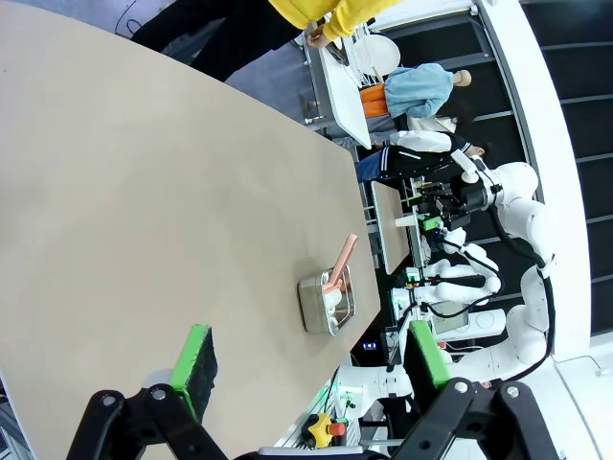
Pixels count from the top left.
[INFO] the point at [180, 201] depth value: 0.408 m
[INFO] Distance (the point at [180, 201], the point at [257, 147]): 0.244 m
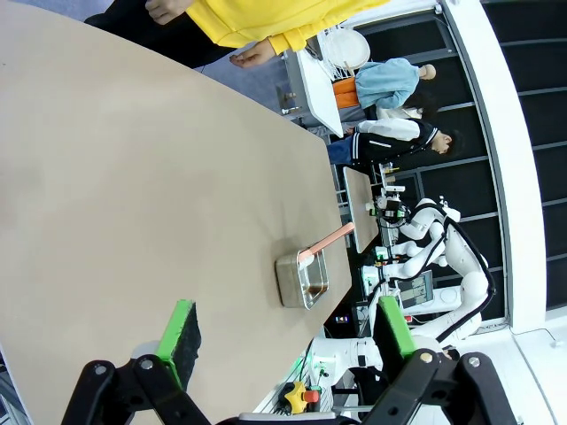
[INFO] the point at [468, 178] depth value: 4.009 m
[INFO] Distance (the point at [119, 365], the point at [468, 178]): 4.707 m
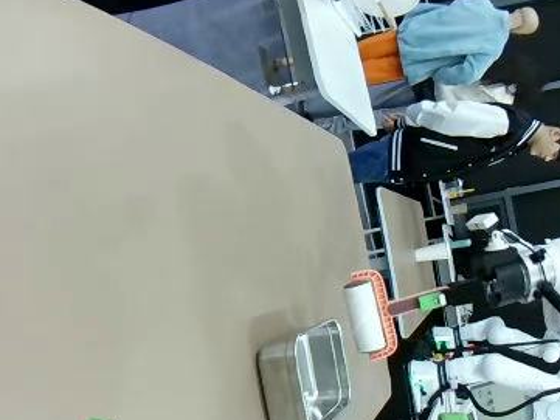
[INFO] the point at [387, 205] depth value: 2.250 m
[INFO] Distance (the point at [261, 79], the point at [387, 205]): 1.634 m
